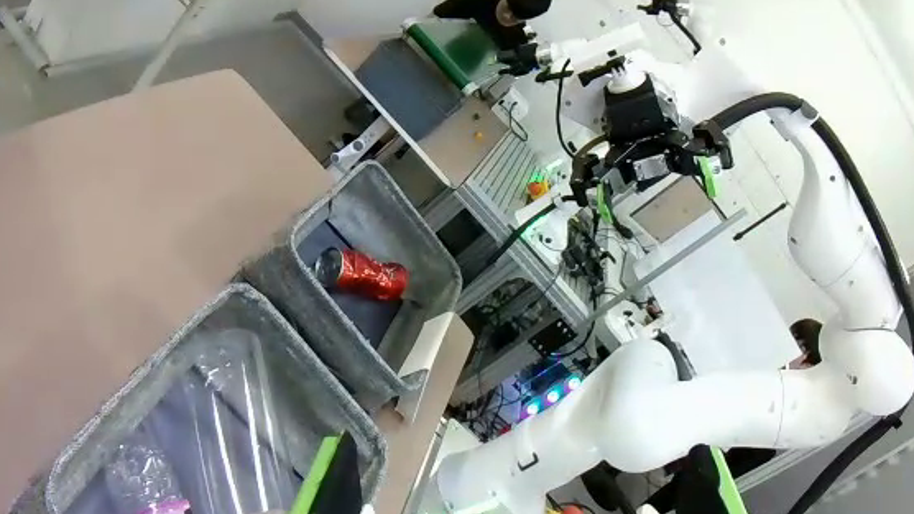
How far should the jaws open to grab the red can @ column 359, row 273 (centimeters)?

5.5cm

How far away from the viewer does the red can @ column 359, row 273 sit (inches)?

29.6in

